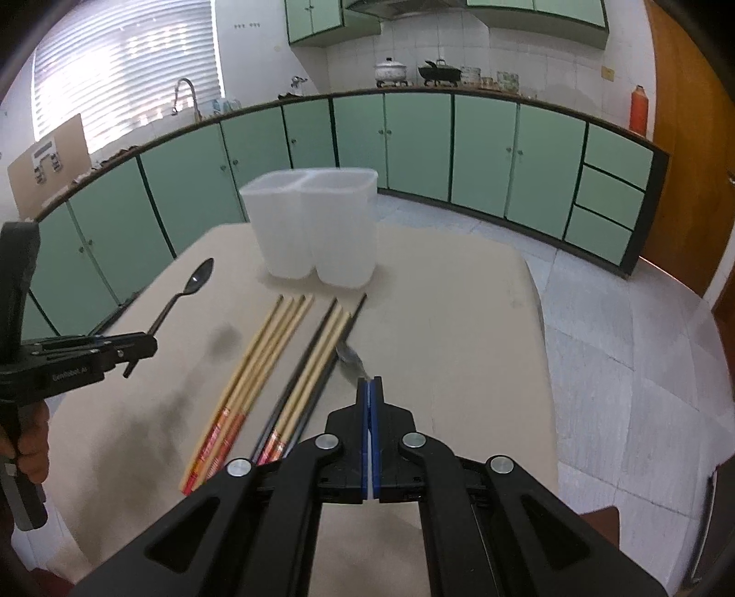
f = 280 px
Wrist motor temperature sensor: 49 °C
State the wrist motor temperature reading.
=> 49 °C
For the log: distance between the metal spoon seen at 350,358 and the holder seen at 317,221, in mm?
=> Straight line: 138 mm.
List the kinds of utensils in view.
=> Chopsticks and spoons
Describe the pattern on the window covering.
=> Horizontal slats
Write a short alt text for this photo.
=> A robot gripper reaches over a pale table with chopsticks, spoons and a white container in a kitchen.
